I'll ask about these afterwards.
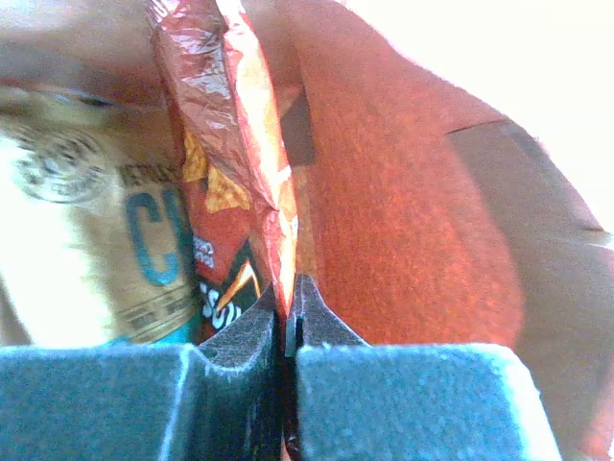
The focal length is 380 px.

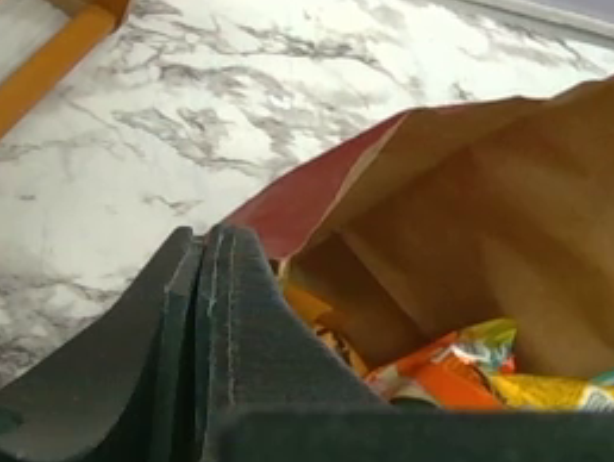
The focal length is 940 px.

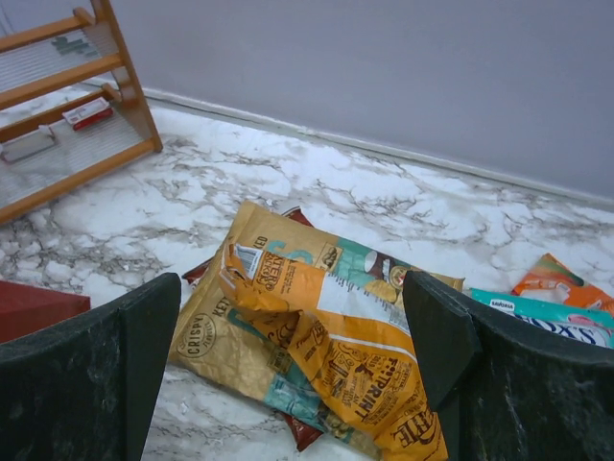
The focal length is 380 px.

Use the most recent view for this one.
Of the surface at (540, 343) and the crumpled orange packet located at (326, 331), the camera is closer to the surface at (540, 343).
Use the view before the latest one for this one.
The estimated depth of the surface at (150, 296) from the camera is 111 millimetres.
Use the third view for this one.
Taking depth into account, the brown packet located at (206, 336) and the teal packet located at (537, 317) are 323 millimetres apart.
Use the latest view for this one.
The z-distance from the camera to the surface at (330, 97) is 594 millimetres.
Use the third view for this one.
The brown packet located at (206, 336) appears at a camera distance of 379 millimetres.
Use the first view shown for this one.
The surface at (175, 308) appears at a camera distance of 214 millimetres.
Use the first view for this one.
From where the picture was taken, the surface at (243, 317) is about 97 millimetres away.
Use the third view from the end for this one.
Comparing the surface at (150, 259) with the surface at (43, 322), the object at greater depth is the surface at (150, 259).
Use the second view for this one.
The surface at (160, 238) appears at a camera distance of 515 millimetres.
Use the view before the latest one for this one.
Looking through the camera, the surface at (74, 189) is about 508 millimetres away.
